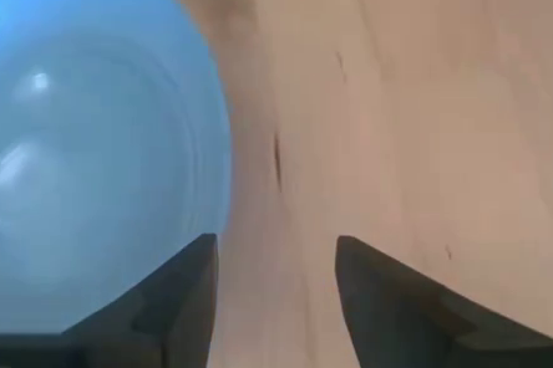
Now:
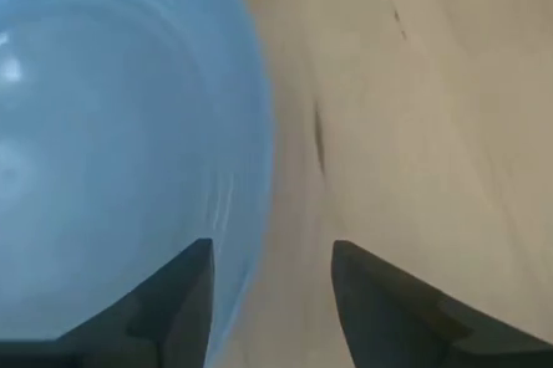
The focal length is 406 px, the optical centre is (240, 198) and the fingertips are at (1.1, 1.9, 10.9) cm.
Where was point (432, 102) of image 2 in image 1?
[364, 128]
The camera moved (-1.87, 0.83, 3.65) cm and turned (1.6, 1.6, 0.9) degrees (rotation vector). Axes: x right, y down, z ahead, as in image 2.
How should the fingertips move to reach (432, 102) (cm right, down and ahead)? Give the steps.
Same point in image 1: (364, 128)
Lens distortion: small
Corrected for the turn = (364, 128) rotated by (-1.6, -1.6, -0.9) degrees = (350, 138)
Disparity in x = 350 - 432 = -82 px
Pixels from centre = 350 - 240 = 110 px
Depth = (focal length * move right - pixels from centre * move ahead) / disparity = (406 * (-1.87) - 110 * 3.65) / (-82) = (-759.22 - 401.5) / (-82) = -1160.72 / (-82) = 14.2 cm
Right of the camera = (x - centre x) * depth / focal length = (432 - 240) * 14.2 / 406 = 6.7 cm
Down from the camera = (y - centre y) * depth / focal length = (102 - 198) * 14.2 / 406 = -3.4 cm
Offset = (right, down, depth) - fingertips = (6.7, -3.4, 14.2) - (1.1, 1.9, 10.9) = (5.6, -5.3, 3.3) cm
Is that point where the fingertips would close? no
